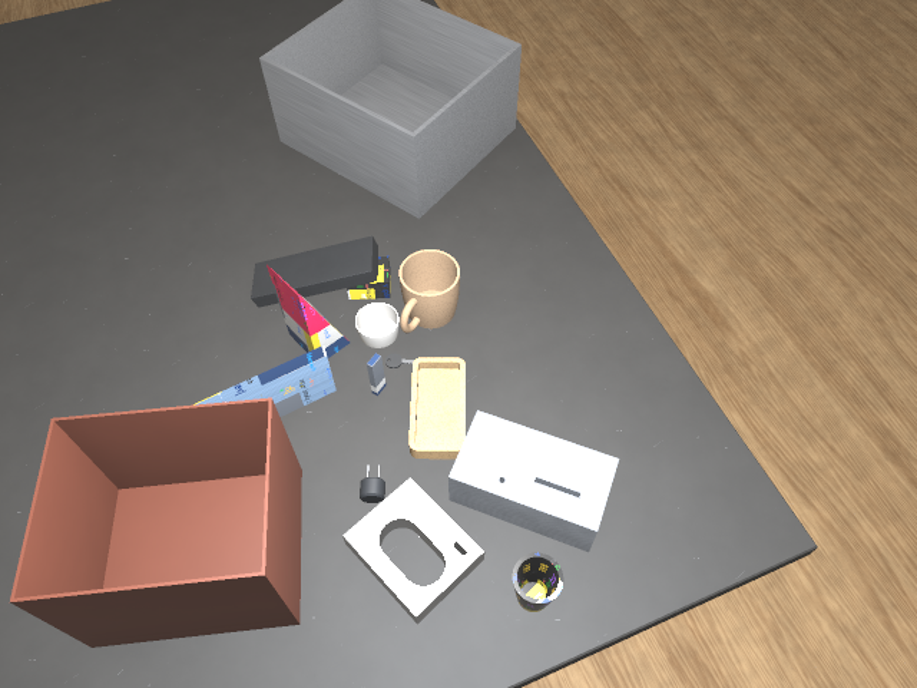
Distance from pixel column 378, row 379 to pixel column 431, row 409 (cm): 7.5
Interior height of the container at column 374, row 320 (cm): 2.5
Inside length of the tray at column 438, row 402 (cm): 11.6
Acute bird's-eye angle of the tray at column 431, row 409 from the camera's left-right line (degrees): 90
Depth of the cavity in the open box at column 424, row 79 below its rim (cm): 14.6
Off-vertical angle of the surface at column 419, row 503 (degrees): 90
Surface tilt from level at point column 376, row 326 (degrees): 1
